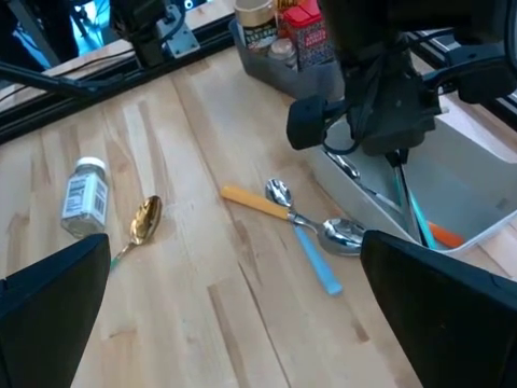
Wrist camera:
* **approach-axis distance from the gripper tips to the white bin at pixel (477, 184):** 10 in
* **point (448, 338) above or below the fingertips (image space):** Below
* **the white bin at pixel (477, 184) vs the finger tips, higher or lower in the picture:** Higher
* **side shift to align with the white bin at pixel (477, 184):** Right by 10 in
